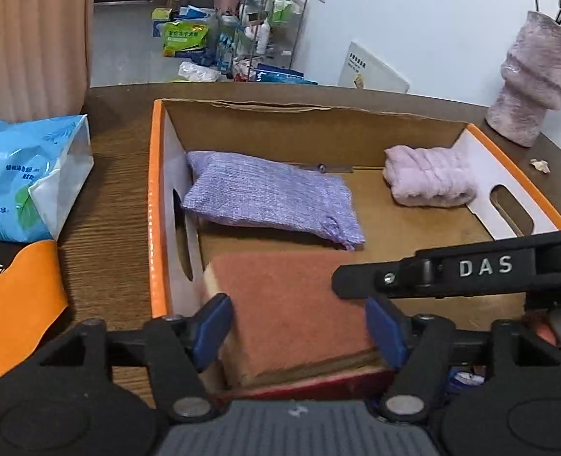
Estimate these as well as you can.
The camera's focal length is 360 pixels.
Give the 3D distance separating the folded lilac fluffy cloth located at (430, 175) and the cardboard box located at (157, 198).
25.0 centimetres
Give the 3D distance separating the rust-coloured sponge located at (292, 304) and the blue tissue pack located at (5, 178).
21.0 centimetres
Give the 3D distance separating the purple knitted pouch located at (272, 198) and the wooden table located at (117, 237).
11.8 centimetres
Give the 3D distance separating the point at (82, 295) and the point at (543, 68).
67.1 centimetres
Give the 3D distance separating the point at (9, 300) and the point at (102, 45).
290.7 centimetres
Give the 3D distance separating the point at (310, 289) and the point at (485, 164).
28.6 centimetres
